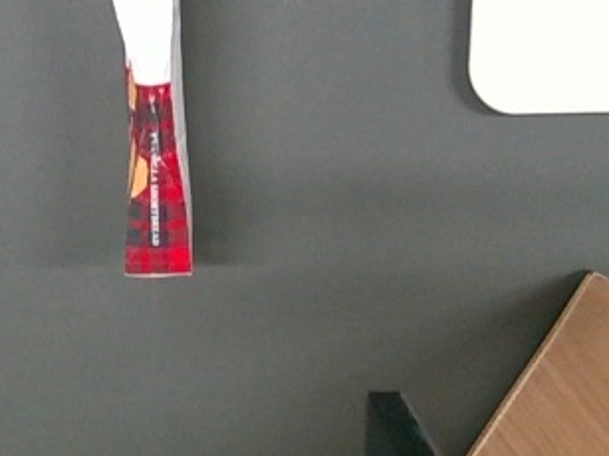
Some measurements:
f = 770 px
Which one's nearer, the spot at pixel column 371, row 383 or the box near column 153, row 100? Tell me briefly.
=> The box near column 153, row 100, I think.
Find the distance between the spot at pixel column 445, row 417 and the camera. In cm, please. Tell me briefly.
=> Its depth is about 63.6 cm.
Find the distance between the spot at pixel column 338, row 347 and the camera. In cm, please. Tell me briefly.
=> 60.8 cm from the camera.
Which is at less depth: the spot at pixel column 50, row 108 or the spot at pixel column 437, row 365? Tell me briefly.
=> The spot at pixel column 50, row 108 is in front.
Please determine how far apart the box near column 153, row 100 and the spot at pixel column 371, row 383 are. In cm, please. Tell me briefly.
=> Just about 30.4 cm.
